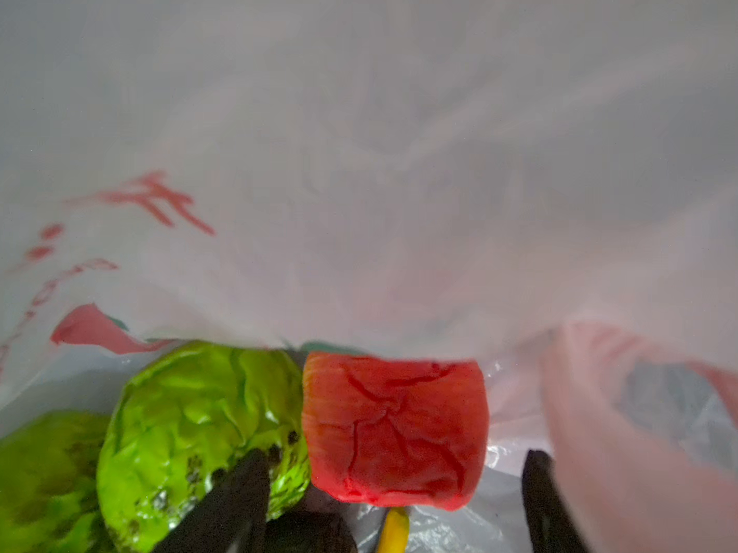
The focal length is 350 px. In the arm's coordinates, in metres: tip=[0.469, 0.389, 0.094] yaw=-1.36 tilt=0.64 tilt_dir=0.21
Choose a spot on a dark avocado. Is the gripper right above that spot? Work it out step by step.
Dark avocado: at (309, 542)
Going straight down, the gripper lands at: (404, 445)
Offset right in the image ≈ -0.037 m
Offset up in the image ≈ -0.043 m
Image right, in the arm's axes = (cos(yaw), sin(yaw)) = (cos(-1.36), sin(-1.36)) = (0.209, -0.978)
Image up, in the arm's axes = (-sin(yaw), cos(yaw)) = (0.978, 0.209)
Move = offset right · image right + offset up · image up = -0.037 · (0.209, -0.978) + (-0.043) · (0.978, 0.209) = (-0.050, 0.027) m
New position = tip + move = (0.469, 0.389) + (-0.050, 0.027) = (0.419, 0.416) m
Length of the move = √((-0.050)² + 0.027²) = 0.057 m
Lined up (within 0.02 m)? 0.057 ≥ 0.02, so no
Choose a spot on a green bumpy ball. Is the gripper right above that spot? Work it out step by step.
Green bumpy ball: at (201, 428)
Going straight down, the gripper lands at: (404, 445)
Offset right in the image ≈ -0.065 m
Offset up in the image ≈ 0.005 m
Image right, in the arm's axes = (cos(yaw), sin(yaw)) = (cos(-1.36), sin(-1.36)) = (0.209, -0.978)
Image up, in the arm's axes = (-sin(yaw), cos(yaw)) = (0.978, 0.209)
Move = offset right · image right + offset up · image up = -0.065 · (0.209, -0.978) + 0.005 · (0.978, 0.209) = (-0.009, 0.065) m
New position = tip + move = (0.469, 0.389) + (-0.009, 0.065) = (0.460, 0.454) m
Length of the move = √((-0.009)² + 0.065²) = 0.066 m
Lined up (within 0.02 m)? 0.066 ≥ 0.02, so no
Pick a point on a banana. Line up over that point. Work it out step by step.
Banana: at (392, 542)
Going straight down, the gripper lands at: (404, 445)
Offset right in the image ≈ -0.005 m
Offset up in the image ≈ -0.052 m
Image right, in the arm's axes = (cos(yaw), sin(yaw)) = (cos(-1.36), sin(-1.36)) = (0.209, -0.978)
Image up, in the arm's axes = (-sin(yaw), cos(yaw)) = (0.978, 0.209)
Move = offset right · image right + offset up · image up = -0.005 · (0.209, -0.978) + (-0.052) · (0.978, 0.209) = (-0.052, -0.006) m
New position = tip + move = (0.469, 0.389) + (-0.052, -0.006) = (0.417, 0.383) m
Length of the move = √((-0.052)² + (-0.006)²) = 0.052 m
Lined up already (within 0.02 m)? 0.052 ≥ 0.02, so no
